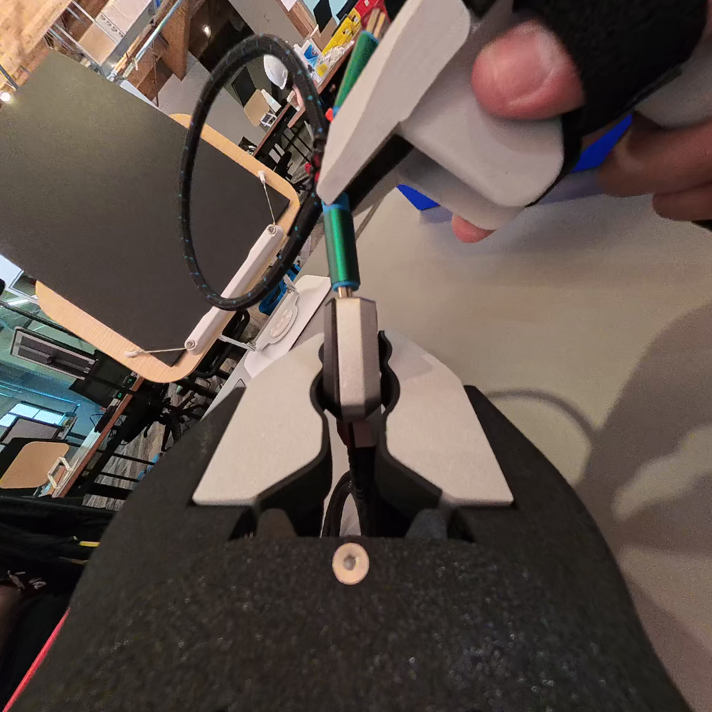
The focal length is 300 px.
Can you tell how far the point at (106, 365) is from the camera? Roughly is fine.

Close to 267 cm.

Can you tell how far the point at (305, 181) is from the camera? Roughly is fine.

Close to 457 cm.

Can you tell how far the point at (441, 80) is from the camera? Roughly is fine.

Close to 8 cm.

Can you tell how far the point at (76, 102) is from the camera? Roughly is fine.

Close to 43 cm.

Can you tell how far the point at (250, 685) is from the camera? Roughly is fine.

Close to 4 cm.

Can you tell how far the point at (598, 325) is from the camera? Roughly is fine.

Close to 19 cm.

